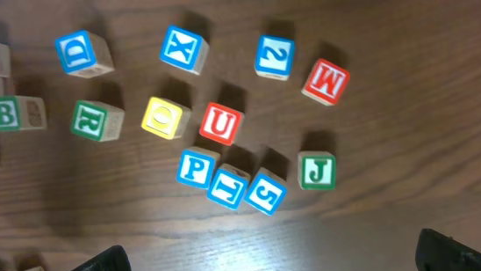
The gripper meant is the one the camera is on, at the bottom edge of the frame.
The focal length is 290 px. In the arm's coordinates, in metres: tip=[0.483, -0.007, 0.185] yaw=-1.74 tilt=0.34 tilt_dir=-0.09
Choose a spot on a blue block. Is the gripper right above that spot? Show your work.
Blue block: at (267, 193)
Where the gripper would land: (269, 179)
Offset right in the image ≈ -0.001 m
Offset up in the image ≈ -0.012 m
Image right, in the arm's axes = (cos(yaw), sin(yaw)) = (cos(-1.74), sin(-1.74)) = (-0.168, -0.986)
Image up, in the arm's axes = (-sin(yaw), cos(yaw)) = (0.986, -0.168)
Move = offset right × image right + offset up × image up = -0.001 × (-0.168, -0.986) + (-0.012) × (0.986, -0.168) = (-0.012, 0.003) m
Target = tip + move = (0.483, -0.007) + (-0.012, 0.003) = (0.471, -0.004) m
Distance to move = √((-0.012)² + 0.003²) = 0.012 m
Lined up (within 0.02 m)? 0.012 < 0.02, so yes
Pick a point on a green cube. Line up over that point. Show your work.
Green cube: at (317, 162)
Where the gripper would land: (269, 179)
Offset right in the image ≈ 0.043 m
Offset up in the image ≈ 0.015 m
Image right, in the arm's axes = (cos(yaw), sin(yaw)) = (cos(-1.74), sin(-1.74)) = (-0.168, -0.986)
Image up, in the arm's axes = (-sin(yaw), cos(yaw)) = (0.986, -0.168)
Move = offset right × image right + offset up × image up = 0.043 × (-0.168, -0.986) + 0.015 × (0.986, -0.168) = (0.008, -0.045) m
Target = tip + move = (0.483, -0.007) + (0.008, -0.045) = (0.491, -0.052) m
Distance to move = √(0.008² + (-0.045)²) = 0.046 m
Lined up before the move (within 0.02 m)? 0.046 ≥ 0.02, so no
